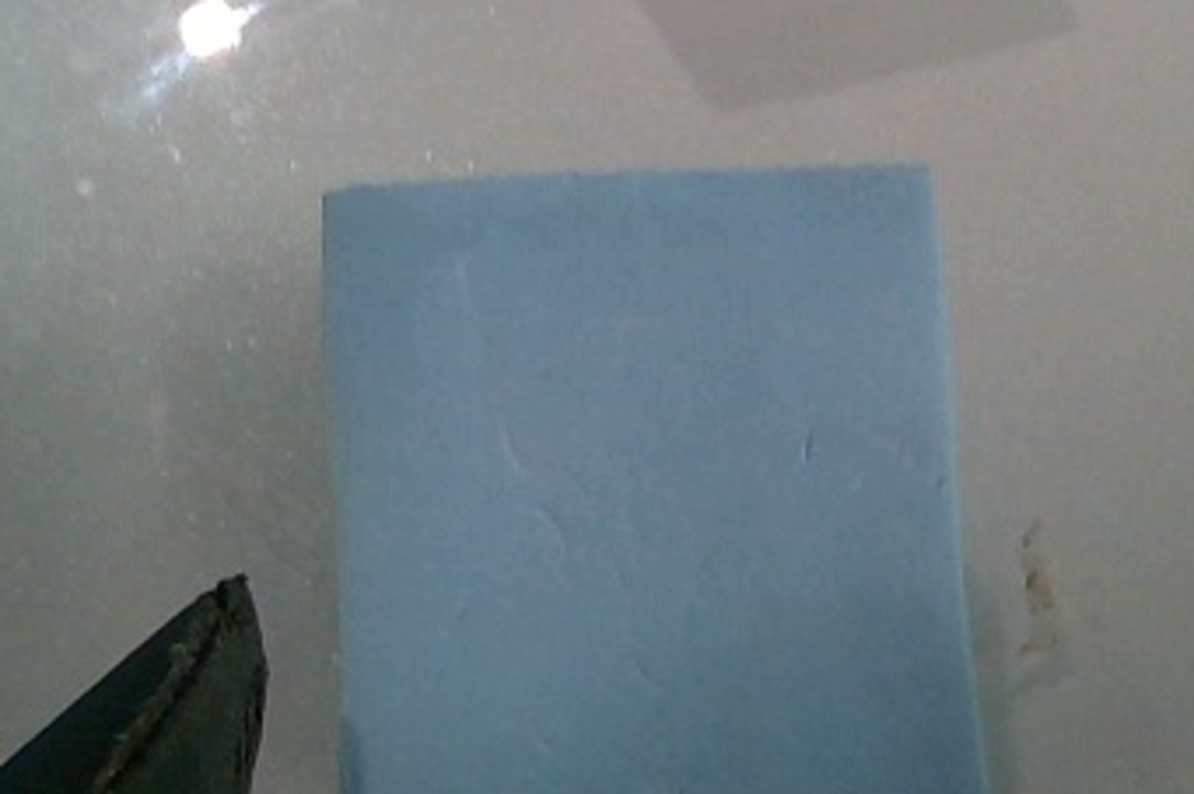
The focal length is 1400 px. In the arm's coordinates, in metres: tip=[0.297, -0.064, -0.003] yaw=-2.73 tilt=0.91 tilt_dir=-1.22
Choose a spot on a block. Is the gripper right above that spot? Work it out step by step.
Block: at (649, 501)
Spot straight below the gripper: (747, 608)
Gap right in the image ~ -0.009 m
Gap up in the image ~ 0.008 m
Image right, in the arm's axes = (cos(yaw), sin(yaw)) = (cos(-2.73), sin(-2.73)) = (-0.916, -0.400)
Image up, in the arm's axes = (-sin(yaw), cos(yaw)) = (0.400, -0.916)
Move = gap right * image right + gap up * image up = -0.009 * (-0.916, -0.400) + 0.008 * (0.400, -0.916) = (0.011, -0.004) m
Target = tip + move = (0.297, -0.064) + (0.011, -0.004) = (0.308, -0.068) m
Length of the move = sqrt(0.011**2 + (-0.004)**2) = 0.012 m
Lined up (within 0.02 m)? 0.012 < 0.02, so yes
